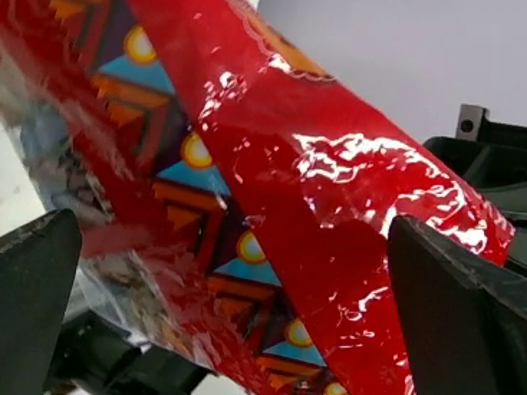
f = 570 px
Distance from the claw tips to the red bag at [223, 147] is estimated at 20 millimetres.
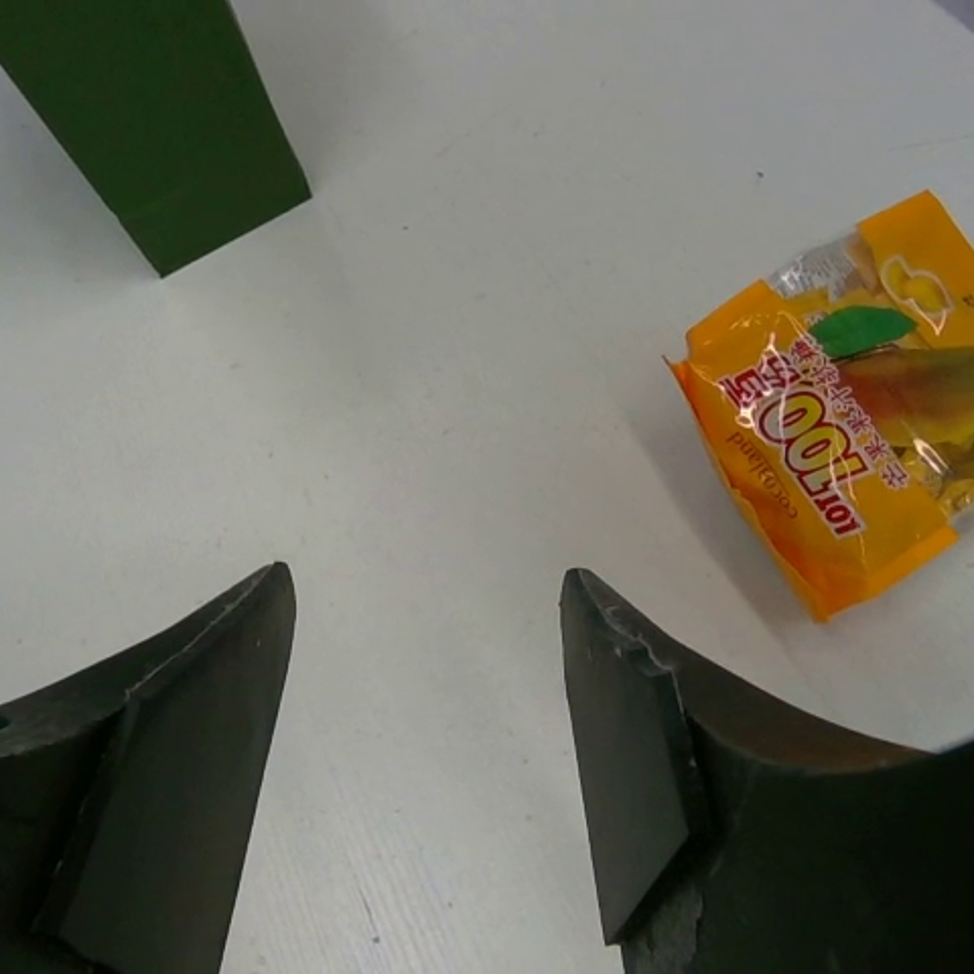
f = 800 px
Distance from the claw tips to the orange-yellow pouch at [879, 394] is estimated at 247 millimetres.
